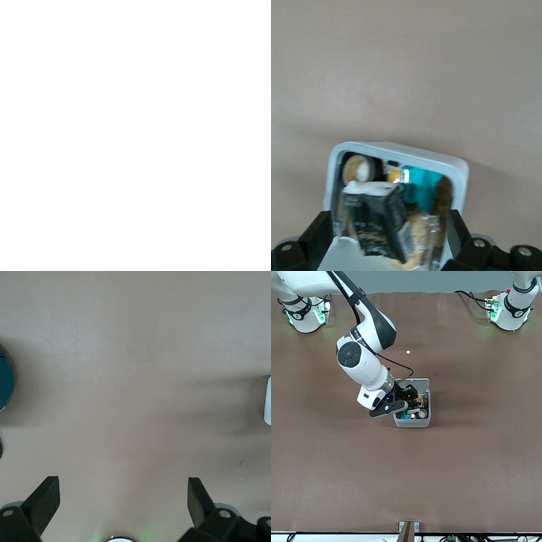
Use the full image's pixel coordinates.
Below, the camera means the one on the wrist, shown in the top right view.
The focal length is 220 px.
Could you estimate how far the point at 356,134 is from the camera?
1.224 feet

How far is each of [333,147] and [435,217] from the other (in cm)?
24.0

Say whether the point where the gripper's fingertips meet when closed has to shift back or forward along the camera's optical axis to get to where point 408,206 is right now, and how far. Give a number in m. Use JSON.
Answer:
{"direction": "forward", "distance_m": 0.063}

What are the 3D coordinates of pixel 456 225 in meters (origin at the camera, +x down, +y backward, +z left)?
(0.052, -0.127, -0.029)

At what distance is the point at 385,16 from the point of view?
0.35 metres

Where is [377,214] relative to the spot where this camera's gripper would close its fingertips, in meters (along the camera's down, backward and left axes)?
(0.011, -0.034, 0.014)

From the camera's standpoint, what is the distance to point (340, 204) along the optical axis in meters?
0.26

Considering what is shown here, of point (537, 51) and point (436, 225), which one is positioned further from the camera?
point (537, 51)

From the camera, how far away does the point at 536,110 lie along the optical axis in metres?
0.28

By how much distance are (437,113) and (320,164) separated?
0.23 metres

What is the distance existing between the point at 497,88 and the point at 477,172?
0.392ft

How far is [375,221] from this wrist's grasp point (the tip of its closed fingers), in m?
0.04

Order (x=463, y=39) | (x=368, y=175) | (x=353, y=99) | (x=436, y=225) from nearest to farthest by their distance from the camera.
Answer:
(x=436, y=225) < (x=368, y=175) < (x=463, y=39) < (x=353, y=99)

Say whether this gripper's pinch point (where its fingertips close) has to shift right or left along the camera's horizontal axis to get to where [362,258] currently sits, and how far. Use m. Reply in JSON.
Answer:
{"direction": "left", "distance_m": 0.042}

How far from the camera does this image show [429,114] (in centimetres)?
33.0

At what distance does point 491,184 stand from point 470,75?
6.13 inches

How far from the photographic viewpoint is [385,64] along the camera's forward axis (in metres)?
0.35

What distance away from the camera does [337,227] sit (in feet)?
0.88

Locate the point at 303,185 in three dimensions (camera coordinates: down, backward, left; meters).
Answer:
(0.095, -0.412, 0.196)

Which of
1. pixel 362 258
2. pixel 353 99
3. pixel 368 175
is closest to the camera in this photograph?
pixel 368 175

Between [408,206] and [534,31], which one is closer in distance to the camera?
[408,206]

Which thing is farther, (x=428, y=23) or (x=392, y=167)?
(x=428, y=23)

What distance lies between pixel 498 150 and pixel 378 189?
18.0 cm

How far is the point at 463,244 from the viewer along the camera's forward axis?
113 mm

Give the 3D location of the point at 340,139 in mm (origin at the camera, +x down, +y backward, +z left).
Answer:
(7, -384, 117)

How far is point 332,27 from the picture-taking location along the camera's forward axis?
0.39m

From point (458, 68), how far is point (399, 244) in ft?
0.79
